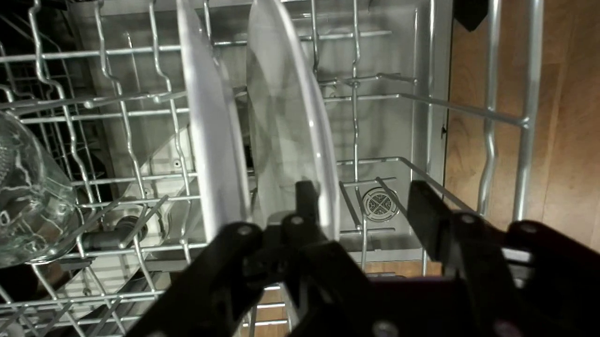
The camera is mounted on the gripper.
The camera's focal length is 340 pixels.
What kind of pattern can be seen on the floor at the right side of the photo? The floor has a brown wood-like pattern with seams between planks.
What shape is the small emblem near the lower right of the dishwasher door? The emblem is round.
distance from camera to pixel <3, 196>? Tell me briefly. Pixel <3, 196> sits 170 millimeters from the camera.
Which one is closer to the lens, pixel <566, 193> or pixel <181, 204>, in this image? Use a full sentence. In the comparison between pixel <566, 193> and pixel <181, 204>, the closer to the camera is pixel <181, 204>.
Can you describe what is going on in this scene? A black gripper is reaching over a wire dishwasher rack and is close to a white plate. Another white plate stands beside it, and a clear glass item sits in the rack on the left. A brown floor is visible on the right.
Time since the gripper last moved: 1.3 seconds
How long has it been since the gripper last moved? It has been 1.3 seconds since the gripper last moved.
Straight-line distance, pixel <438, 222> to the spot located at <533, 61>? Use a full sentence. Pixel <438, 222> and the spot located at <533, 61> sit about 76 millimeters from each other.
